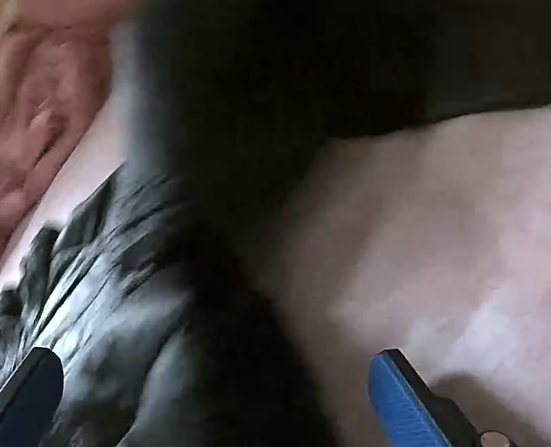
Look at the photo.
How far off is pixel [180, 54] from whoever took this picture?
0.203 meters.

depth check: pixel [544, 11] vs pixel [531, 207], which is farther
Pixel [544, 11].

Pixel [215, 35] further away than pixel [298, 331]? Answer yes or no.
Yes.

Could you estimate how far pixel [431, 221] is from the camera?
0.153 meters.

